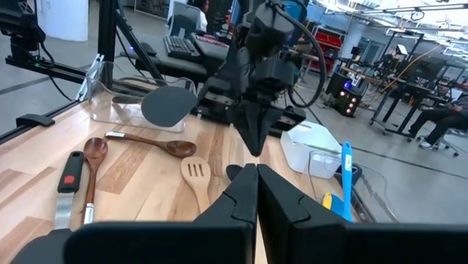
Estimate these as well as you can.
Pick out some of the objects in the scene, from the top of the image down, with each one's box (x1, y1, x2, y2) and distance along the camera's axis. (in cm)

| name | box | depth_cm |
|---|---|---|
| red tool cabinet | [310, 26, 345, 75] | 506.0 |
| black keyboard | [164, 36, 201, 62] | 115.5 |
| clear plastic container | [86, 62, 196, 133] | 57.0 |
| dark gray round utensil | [141, 87, 197, 128] | 54.1 |
| black computer tower | [333, 89, 362, 117] | 469.1 |
| white plastic container | [280, 121, 341, 179] | 63.0 |
| wooden spoon | [105, 131, 197, 158] | 54.1 |
| wooden spoon | [83, 138, 108, 224] | 46.1 |
| blue handled utensil | [330, 142, 352, 221] | 49.4 |
| black spatula | [11, 151, 84, 264] | 28.0 |
| slotted wooden spatula | [181, 156, 211, 213] | 50.4 |

